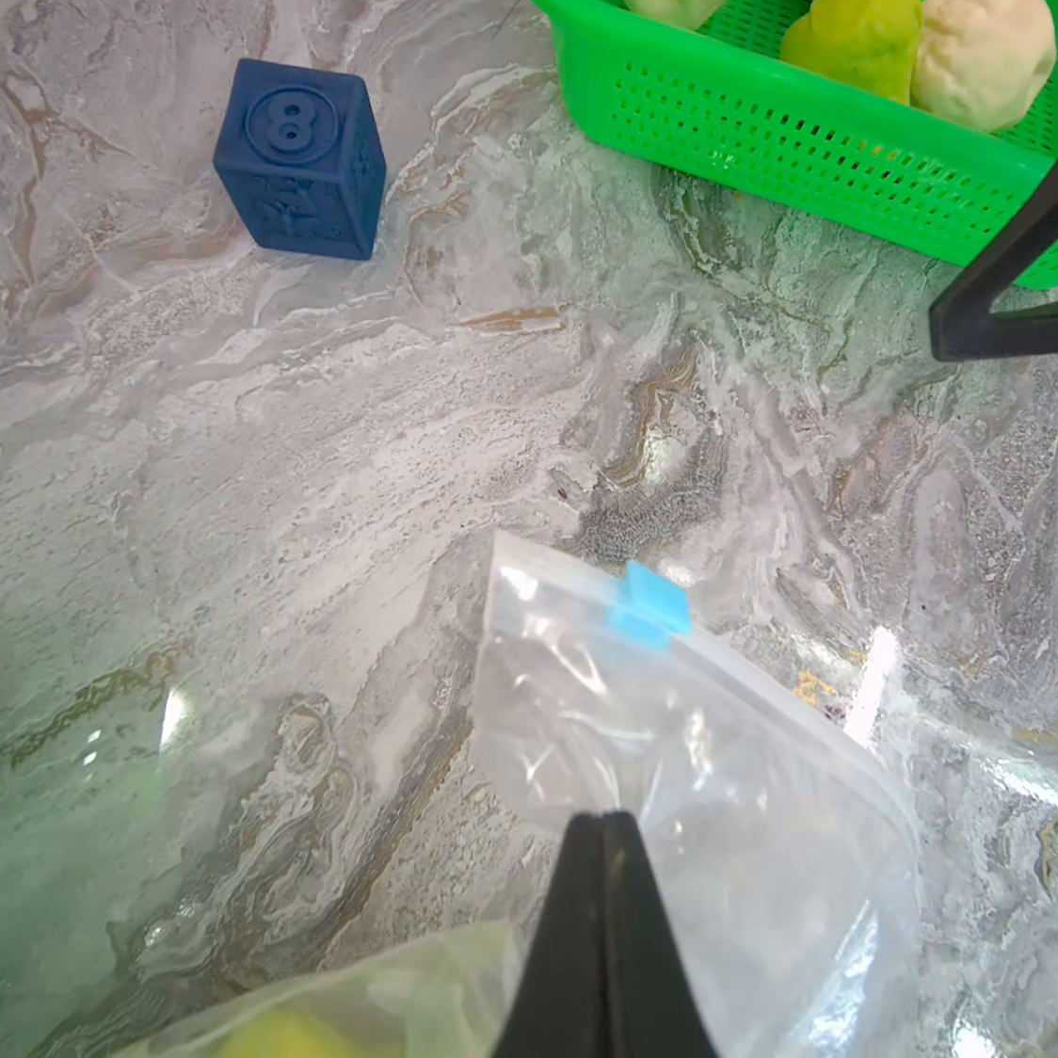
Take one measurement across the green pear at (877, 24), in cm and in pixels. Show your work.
Actual span: about 5.5 cm
Edge pixels: (813, 2), (919, 40)
Span in the image = sqrt((919 - 813)^2 + (40 - 2)^2) = 113 px
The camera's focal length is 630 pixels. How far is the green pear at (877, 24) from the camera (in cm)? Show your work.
Distance from the camera = focal length * actual span / span in the image = 630 * 5.5 / 113 = 30.7 cm
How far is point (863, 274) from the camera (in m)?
0.354
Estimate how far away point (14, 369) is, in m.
0.278
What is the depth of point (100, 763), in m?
0.243
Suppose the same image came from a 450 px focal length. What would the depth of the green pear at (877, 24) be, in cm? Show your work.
Distance from the camera = focal length * actual span / span in the image = 450 * 5.5 / 113 = 21.9 cm
